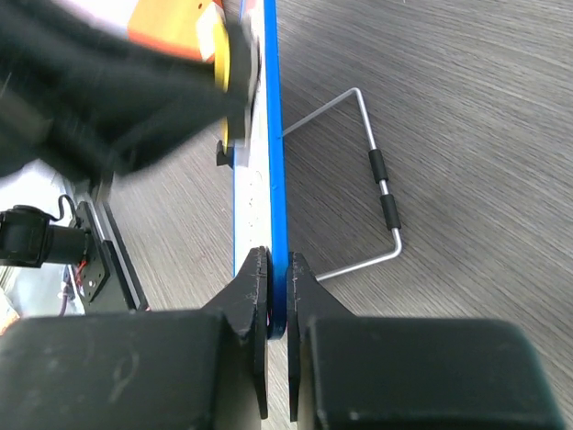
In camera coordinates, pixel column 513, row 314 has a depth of 21.1 cm.
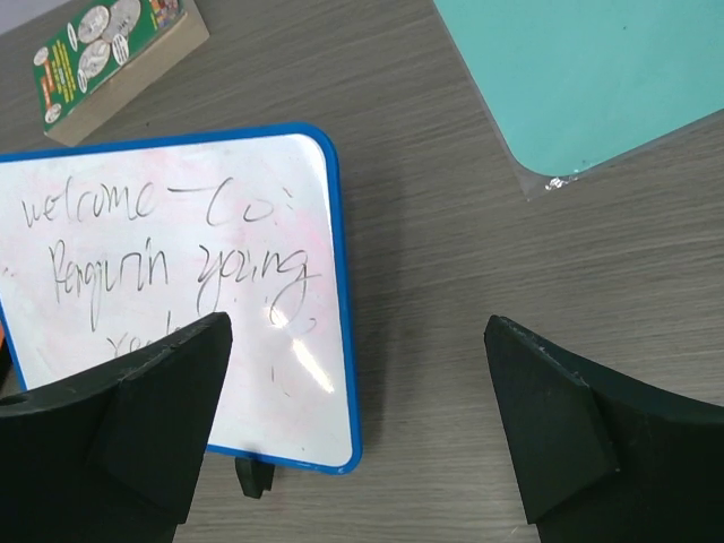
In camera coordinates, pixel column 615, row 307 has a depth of 26.7 cm.
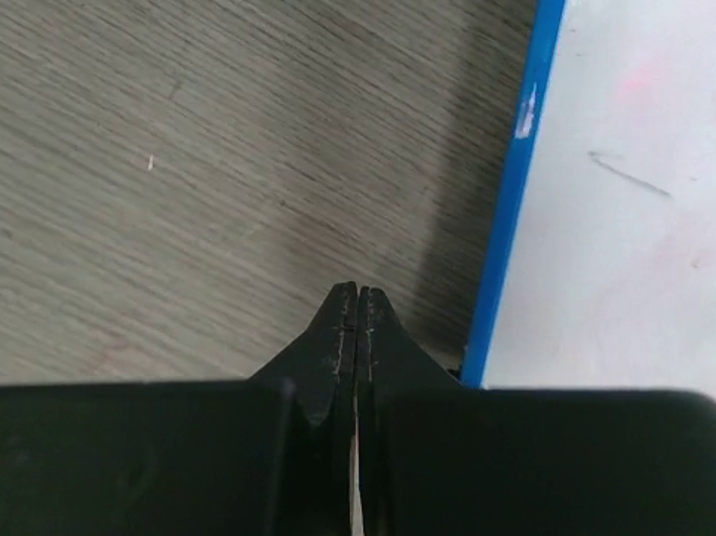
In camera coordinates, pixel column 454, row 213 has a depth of 16.7 cm.
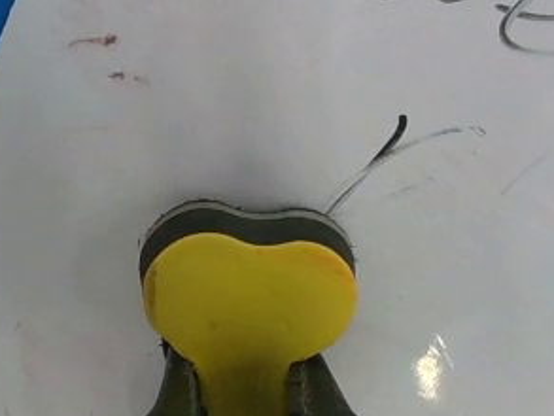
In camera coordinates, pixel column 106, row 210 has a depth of 14.0 cm.
